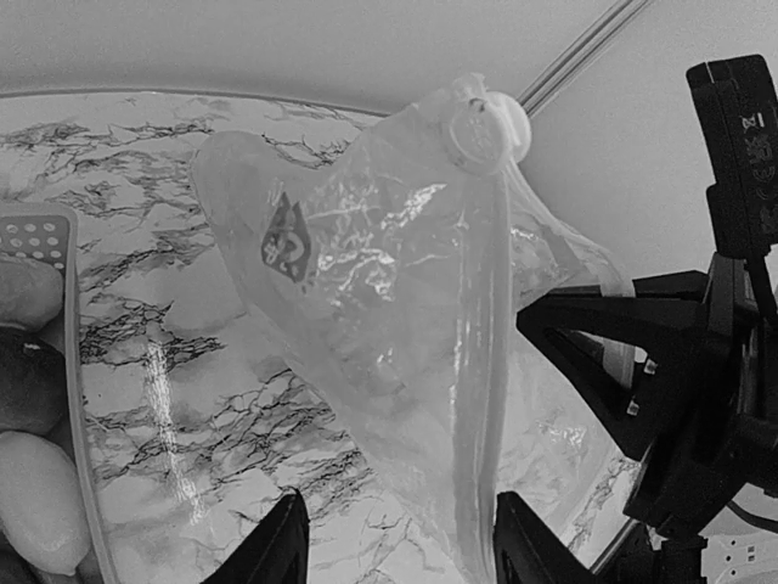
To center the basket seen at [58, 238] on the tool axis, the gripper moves 9.4 inches to the left and 1.4 inches up.
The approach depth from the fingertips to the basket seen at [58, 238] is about 6.0 inches.
